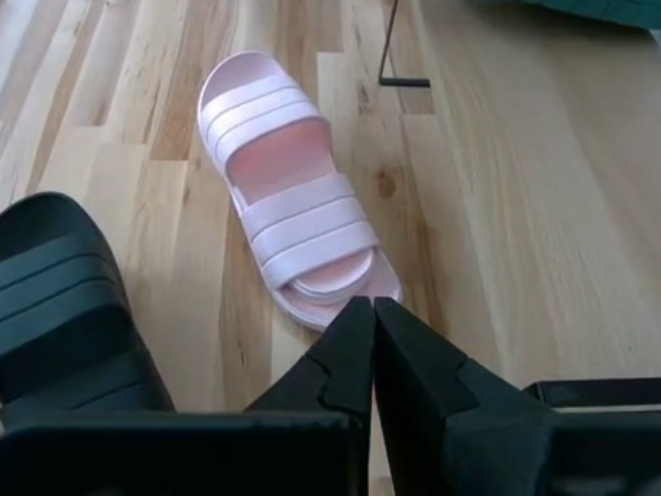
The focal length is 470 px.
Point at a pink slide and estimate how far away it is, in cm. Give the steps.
Location: (265, 129)
Edges: (239, 212), (335, 169)
Apparent size = √((335 - 239)² + (212 - 169)²) = 105 px
Actual size ≈ 8.9 cm
Distance = focal length · actual size / apparent size = 470 · 8.9 / 105 = 39.8 cm
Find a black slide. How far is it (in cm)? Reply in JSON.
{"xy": [60, 352], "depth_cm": 28.7}
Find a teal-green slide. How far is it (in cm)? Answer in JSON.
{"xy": [644, 2], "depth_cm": 34.6}
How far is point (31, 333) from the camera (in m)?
0.278
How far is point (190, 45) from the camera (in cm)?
56.4
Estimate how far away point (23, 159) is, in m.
0.454
